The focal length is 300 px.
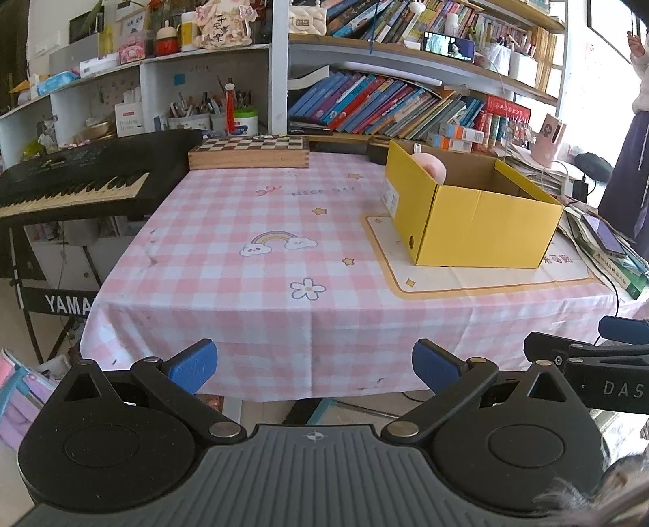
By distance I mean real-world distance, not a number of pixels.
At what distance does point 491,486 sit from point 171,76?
1.197m

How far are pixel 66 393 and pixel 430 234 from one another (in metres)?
0.376

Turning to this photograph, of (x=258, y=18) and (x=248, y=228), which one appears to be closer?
(x=248, y=228)

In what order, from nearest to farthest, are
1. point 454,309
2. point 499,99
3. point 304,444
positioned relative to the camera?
point 304,444 < point 454,309 < point 499,99

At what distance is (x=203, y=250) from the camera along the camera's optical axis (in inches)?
15.50

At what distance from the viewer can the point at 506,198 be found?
323 mm

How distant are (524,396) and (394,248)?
366mm

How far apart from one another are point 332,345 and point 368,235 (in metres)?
0.179

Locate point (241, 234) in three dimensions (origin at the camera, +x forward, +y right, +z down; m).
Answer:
(0.431, -0.105, -0.052)

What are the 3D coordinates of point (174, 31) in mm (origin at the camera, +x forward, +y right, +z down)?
(582, -388, -667)

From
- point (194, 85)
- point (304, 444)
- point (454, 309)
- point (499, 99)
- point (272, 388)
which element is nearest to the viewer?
point (304, 444)

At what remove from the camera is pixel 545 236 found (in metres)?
0.362

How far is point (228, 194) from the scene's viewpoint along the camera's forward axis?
0.542 meters

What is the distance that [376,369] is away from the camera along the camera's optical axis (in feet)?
1.284

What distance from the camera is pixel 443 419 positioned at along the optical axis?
0.203 ft

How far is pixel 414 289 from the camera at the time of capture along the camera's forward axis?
352 mm

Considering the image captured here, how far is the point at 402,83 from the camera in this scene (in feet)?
2.443

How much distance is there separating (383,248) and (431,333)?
13.7 cm

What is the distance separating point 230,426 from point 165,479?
0.070 feet

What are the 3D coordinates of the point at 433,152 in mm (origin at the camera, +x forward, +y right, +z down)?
(489, 216, -212)

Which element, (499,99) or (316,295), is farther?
(499,99)

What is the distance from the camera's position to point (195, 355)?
11.0cm
